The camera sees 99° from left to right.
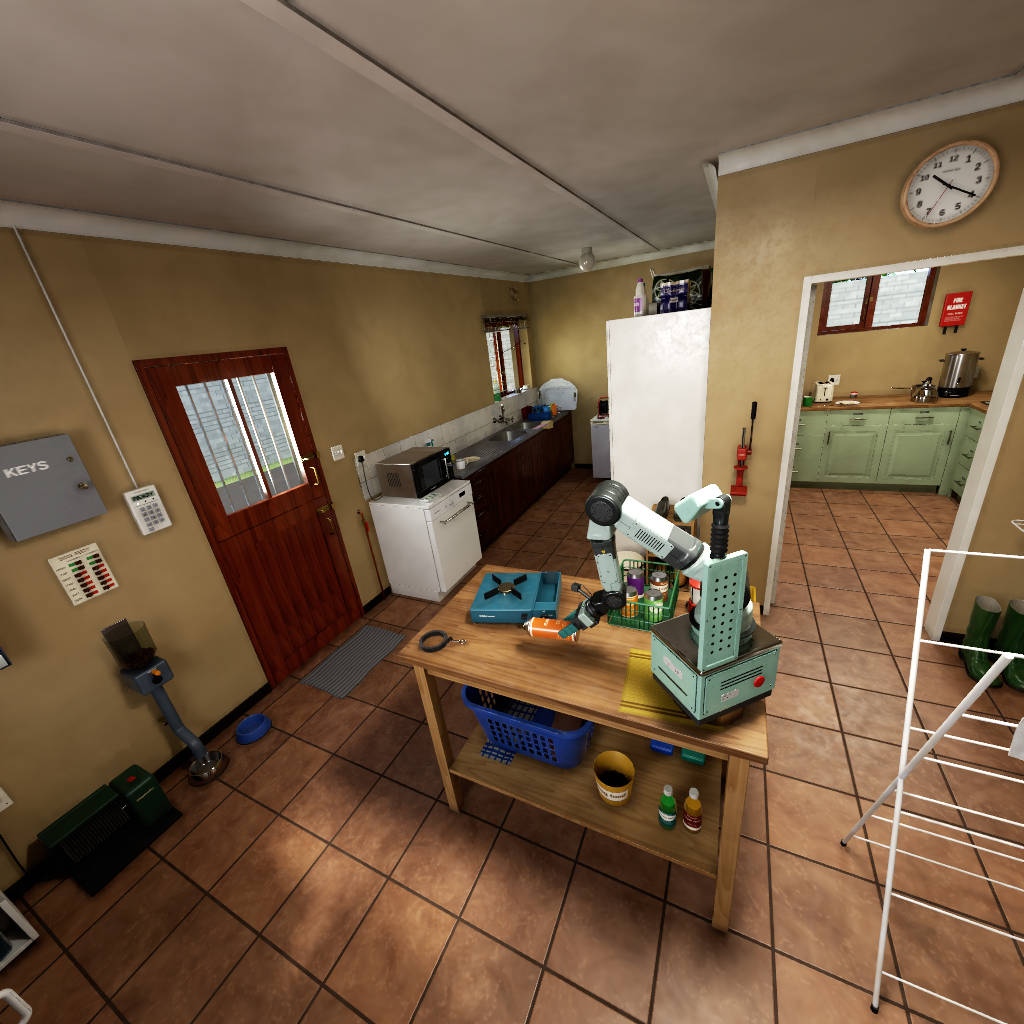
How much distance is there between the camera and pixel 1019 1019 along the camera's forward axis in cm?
122.3

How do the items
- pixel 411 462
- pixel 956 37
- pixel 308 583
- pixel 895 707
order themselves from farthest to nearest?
pixel 411 462
pixel 308 583
pixel 895 707
pixel 956 37

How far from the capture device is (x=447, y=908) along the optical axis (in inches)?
63.75

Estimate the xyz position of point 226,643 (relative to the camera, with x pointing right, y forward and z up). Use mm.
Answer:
(-1674, 2540, -771)

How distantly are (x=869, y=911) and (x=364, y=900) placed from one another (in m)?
1.802

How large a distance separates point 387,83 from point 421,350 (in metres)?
2.783

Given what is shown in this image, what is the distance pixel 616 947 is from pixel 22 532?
8.806ft

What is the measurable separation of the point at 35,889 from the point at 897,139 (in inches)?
193.18

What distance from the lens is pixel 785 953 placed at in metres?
1.403

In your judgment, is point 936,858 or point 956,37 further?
point 936,858

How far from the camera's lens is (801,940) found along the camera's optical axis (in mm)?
1426

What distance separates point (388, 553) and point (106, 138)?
8.924ft

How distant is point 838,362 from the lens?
4.661 metres

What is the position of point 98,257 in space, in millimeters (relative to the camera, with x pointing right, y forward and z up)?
(-1834, 1922, 1129)

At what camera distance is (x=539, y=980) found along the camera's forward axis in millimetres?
1411

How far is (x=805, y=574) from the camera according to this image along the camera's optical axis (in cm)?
330.9

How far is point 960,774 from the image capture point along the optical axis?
72.64 inches

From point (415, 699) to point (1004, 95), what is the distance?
383.6 cm

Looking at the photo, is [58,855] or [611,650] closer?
[611,650]

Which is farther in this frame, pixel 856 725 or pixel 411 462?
pixel 411 462

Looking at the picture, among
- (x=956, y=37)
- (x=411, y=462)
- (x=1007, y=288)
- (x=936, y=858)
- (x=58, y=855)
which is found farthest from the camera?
(x=1007, y=288)

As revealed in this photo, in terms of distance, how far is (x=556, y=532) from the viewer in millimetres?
4500

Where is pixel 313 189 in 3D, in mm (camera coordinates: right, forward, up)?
(-870, 1900, 1414)
